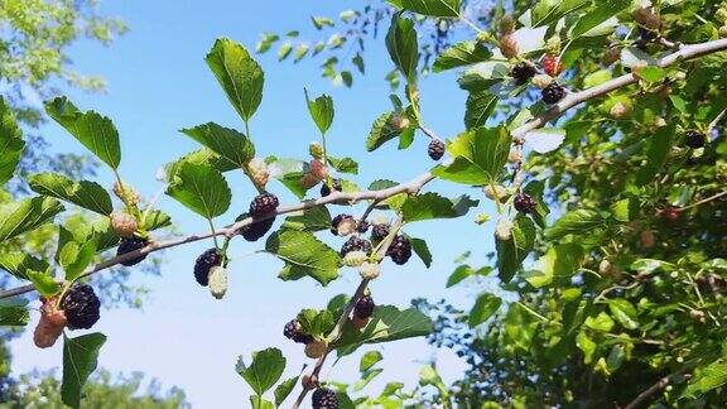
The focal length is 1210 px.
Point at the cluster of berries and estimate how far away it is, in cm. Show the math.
Pixel: (364, 245)
Edge pixels: (331, 230), (410, 253)
Span in the image = sqrt((410 - 331)^2 + (253 - 230)^2) = 82 px
Physical span ≈ 4.2 cm
Depth = focal length * physical span / span in the image = 1210 * 4.2 / 82 = 62.0 cm
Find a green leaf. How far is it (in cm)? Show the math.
Pixel: (385, 328)
Edge pixels: (333, 343), (428, 317)
Span in the image = sqrt((428 - 333)^2 + (343 - 317)^2) = 98 px
Physical span ≈ 4.9 cm
Depth = focal length * physical span / span in the image = 1210 * 4.9 / 98 = 60.5 cm
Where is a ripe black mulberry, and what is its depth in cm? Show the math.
Pixel: (81, 307)
Edge pixels: (78, 284), (83, 328)
Span in the image = sqrt((83 - 78)^2 + (328 - 284)^2) = 44 px
Physical span ≈ 2.1 cm
Depth = focal length * physical span / span in the image = 1210 * 2.1 / 44 = 57.8 cm
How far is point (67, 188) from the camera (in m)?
0.57
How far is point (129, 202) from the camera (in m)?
0.58
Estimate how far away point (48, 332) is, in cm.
56.1
